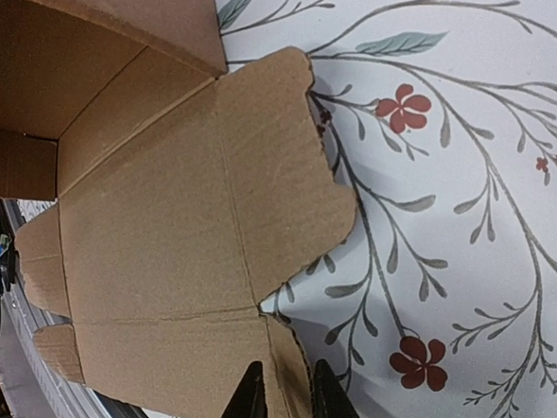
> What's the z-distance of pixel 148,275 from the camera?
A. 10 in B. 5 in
B
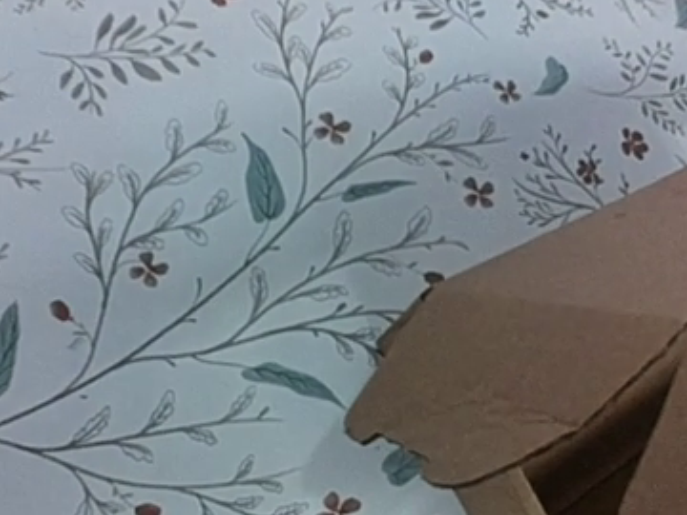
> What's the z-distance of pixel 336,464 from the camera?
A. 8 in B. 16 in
A
